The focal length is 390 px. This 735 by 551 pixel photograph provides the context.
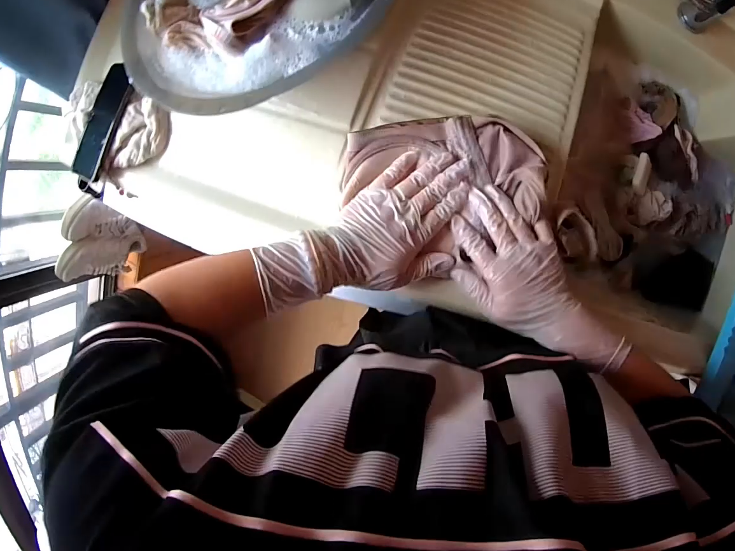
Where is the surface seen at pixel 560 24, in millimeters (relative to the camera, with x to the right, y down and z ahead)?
(234, -313, 370)

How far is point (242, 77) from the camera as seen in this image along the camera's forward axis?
1.085 ft

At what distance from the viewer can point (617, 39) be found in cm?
43.7

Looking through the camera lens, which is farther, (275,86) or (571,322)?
(571,322)

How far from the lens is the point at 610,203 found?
1.668 ft

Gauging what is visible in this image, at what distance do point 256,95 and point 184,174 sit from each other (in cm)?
19.9

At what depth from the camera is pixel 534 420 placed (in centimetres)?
18.6

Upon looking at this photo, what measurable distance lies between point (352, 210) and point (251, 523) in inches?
12.02

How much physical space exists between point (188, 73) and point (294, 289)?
247 millimetres

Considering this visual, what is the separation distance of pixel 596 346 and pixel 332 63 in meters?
0.408

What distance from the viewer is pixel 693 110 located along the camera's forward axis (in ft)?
1.455

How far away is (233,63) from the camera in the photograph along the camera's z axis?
32.4 centimetres

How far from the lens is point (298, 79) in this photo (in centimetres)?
29.8

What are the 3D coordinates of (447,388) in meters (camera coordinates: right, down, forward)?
(0.046, 0.068, 0.224)

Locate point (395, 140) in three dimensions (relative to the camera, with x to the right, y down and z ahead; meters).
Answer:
(0.027, -0.140, 0.390)

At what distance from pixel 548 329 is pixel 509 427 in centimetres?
19.9

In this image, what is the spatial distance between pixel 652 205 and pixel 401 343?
434mm

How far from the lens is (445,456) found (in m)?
0.172

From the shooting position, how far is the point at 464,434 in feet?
0.592

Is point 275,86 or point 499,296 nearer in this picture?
point 275,86
